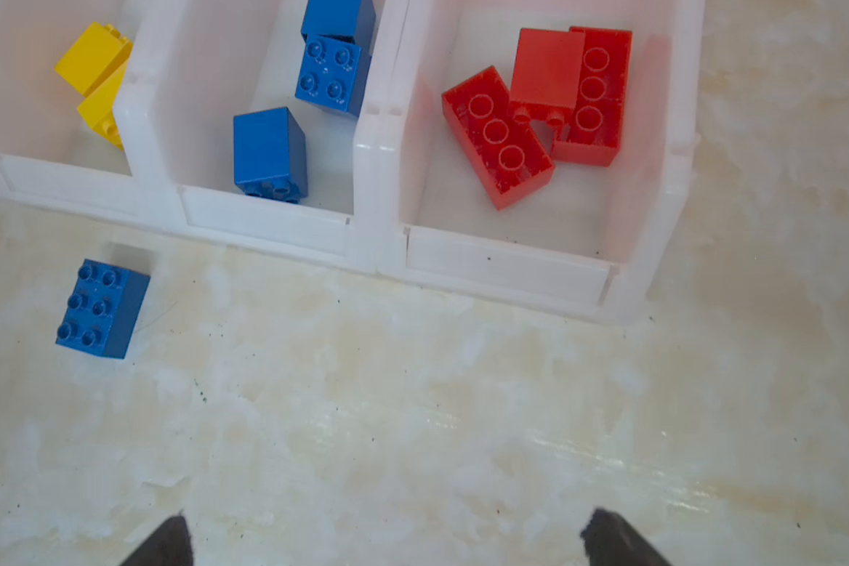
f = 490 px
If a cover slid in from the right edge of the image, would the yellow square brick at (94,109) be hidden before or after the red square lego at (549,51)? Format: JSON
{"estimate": "after"}

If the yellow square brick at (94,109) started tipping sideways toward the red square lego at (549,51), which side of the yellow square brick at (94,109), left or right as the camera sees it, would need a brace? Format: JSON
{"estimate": "right"}

